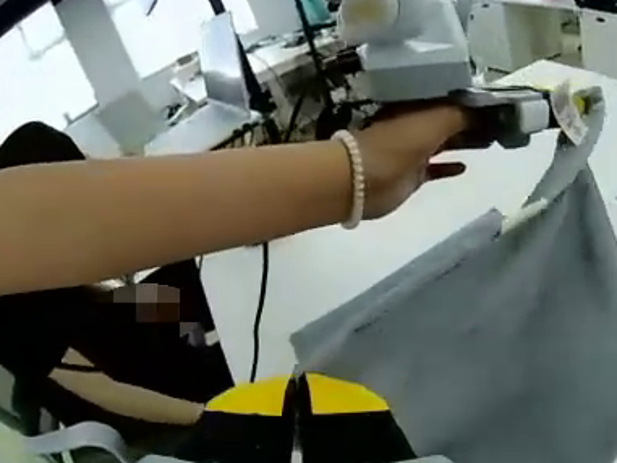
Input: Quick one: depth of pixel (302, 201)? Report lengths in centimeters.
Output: 18.3
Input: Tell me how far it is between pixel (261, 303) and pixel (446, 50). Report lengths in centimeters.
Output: 37.7
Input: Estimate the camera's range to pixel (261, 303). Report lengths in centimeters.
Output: 45.1
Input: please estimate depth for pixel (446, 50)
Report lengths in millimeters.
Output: 162
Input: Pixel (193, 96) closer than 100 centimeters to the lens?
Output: no
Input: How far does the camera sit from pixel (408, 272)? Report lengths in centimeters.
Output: 40.8
